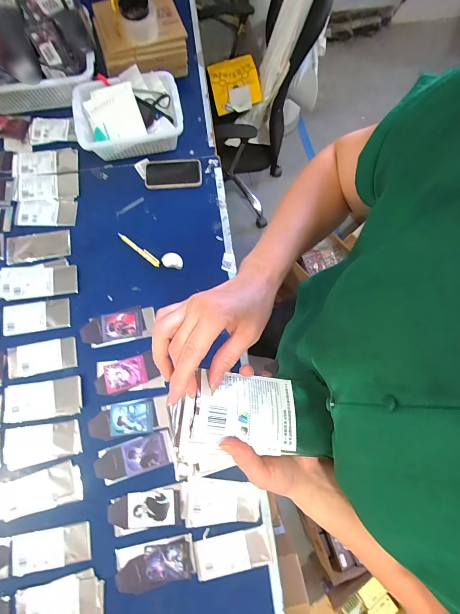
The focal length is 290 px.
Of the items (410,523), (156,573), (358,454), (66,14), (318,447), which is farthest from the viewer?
(66,14)

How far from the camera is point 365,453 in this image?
0.230m

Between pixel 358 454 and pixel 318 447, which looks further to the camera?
pixel 318 447

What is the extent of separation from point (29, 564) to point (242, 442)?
689mm

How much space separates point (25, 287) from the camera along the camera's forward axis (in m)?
0.712

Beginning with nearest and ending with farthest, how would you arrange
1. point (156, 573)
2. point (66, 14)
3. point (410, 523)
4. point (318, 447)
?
point (410, 523)
point (318, 447)
point (156, 573)
point (66, 14)

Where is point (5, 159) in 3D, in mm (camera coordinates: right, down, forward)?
(-637, -419, 815)

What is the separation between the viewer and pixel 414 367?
0.196m

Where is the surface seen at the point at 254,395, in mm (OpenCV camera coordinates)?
(24, 88, 286)

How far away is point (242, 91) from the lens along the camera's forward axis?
112.6 centimetres

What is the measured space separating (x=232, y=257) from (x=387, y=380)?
575 millimetres

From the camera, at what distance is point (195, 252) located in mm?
745

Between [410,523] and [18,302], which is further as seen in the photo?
[18,302]

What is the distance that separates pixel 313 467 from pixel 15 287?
30.45 inches

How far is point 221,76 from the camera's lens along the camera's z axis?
1.144m

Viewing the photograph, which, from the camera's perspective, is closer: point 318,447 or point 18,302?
point 318,447

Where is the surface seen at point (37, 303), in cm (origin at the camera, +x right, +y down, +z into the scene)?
(-47.8, -0.8, 71.2)

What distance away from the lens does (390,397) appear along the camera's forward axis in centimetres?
20.8

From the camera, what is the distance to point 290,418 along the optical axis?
0.286 metres

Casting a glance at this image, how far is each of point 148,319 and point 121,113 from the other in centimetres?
53.4

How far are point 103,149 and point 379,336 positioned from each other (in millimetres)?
823

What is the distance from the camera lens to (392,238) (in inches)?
9.34

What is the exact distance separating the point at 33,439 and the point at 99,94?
854 mm
